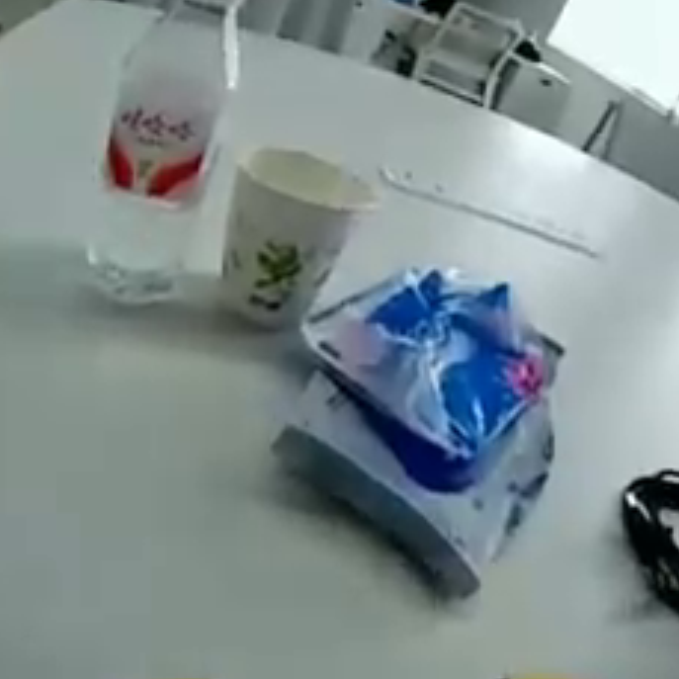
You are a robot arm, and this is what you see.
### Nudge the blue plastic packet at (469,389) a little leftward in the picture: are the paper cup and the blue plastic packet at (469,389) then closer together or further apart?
Closer together.

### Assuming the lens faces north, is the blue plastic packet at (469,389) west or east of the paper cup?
East.

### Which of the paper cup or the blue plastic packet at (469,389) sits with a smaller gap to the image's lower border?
The blue plastic packet.

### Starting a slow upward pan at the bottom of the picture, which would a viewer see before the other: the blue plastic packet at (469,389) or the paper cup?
The blue plastic packet.

